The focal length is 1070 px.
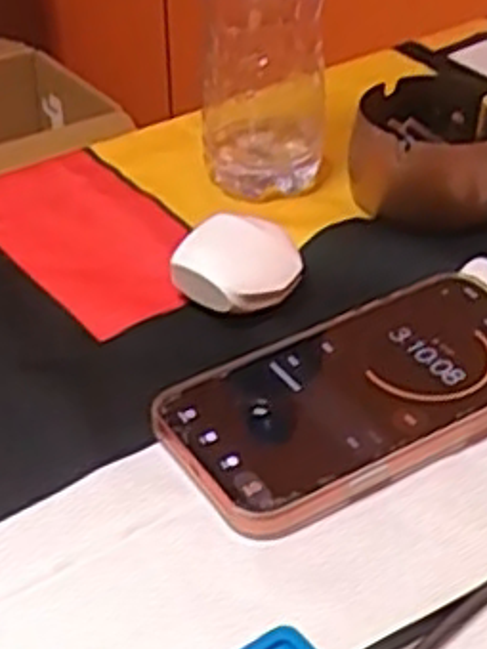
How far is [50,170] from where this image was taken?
1.968 ft

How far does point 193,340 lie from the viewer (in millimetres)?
465

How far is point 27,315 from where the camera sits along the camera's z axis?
0.483 meters

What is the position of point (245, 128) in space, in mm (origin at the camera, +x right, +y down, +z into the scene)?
(1, -110, 601)

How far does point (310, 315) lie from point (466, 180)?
0.416 ft

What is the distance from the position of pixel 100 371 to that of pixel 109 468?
0.212 ft

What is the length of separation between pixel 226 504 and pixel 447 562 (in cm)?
8.0

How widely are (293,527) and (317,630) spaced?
4.4 centimetres

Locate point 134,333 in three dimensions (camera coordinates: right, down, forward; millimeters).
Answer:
(-49, 4, 479)

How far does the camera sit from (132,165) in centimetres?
60.0

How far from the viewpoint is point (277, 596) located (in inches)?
14.14

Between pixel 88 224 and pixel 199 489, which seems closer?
pixel 199 489

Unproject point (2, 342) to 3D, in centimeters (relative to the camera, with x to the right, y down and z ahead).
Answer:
(-10.7, 0.8, 47.4)

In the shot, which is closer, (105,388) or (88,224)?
(105,388)

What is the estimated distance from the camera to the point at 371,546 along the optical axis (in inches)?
14.82

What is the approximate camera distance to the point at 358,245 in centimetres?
52.7

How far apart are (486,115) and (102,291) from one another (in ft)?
0.731

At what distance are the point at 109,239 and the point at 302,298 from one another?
11.6 cm

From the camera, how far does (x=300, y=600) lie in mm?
358

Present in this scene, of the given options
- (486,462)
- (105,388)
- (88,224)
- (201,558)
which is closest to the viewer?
(201,558)

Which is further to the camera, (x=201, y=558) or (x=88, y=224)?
(x=88, y=224)

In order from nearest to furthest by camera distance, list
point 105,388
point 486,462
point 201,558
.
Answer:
1. point 201,558
2. point 486,462
3. point 105,388

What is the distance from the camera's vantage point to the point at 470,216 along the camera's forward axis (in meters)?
0.539
